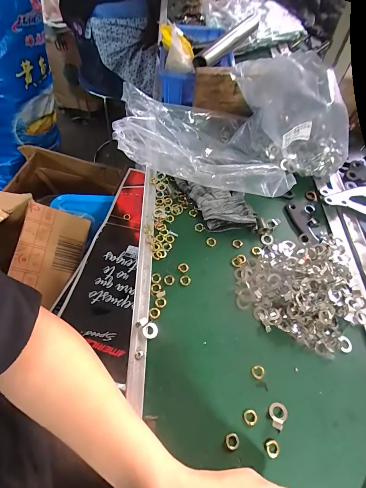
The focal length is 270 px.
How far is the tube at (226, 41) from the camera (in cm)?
49.9
